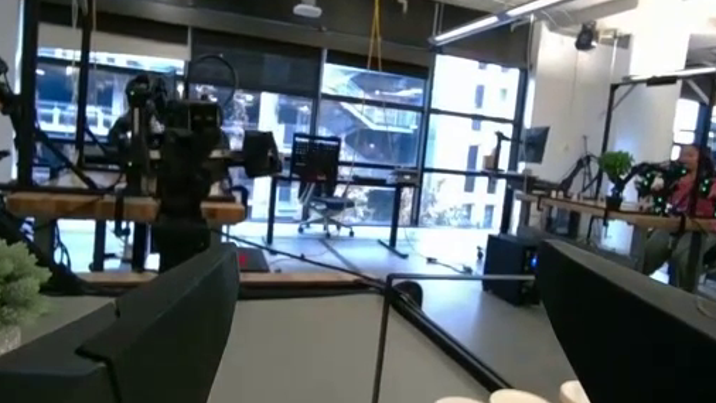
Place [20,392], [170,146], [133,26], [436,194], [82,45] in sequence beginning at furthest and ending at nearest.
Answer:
[436,194]
[133,26]
[82,45]
[170,146]
[20,392]

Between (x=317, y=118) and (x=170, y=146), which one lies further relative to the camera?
(x=317, y=118)

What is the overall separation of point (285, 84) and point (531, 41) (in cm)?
239.1

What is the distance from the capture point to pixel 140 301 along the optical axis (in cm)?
7.6

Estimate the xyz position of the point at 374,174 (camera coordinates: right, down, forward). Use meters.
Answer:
(0.151, -0.255, 4.339)

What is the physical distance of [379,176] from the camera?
4361mm

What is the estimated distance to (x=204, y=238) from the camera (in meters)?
0.73

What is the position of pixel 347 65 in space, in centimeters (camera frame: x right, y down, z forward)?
(-10.0, -127.2, 429.9)

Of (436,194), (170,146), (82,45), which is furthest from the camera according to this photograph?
(436,194)

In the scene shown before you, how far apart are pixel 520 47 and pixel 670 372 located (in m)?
5.07

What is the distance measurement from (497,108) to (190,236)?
14.244ft

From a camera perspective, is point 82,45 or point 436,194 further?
point 436,194

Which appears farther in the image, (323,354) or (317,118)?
(317,118)

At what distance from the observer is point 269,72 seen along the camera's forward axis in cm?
413.0

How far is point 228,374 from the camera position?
53.7 cm

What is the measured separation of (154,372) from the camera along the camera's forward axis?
70 millimetres

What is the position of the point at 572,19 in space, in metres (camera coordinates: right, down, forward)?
(2.016, -1.718, 4.291)

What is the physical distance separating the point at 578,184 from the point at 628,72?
158.9cm

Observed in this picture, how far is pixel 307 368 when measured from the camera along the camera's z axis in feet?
1.88

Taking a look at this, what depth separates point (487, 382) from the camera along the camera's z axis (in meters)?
0.57

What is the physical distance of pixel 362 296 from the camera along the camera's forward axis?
84.7 centimetres

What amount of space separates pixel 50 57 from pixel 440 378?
3808mm
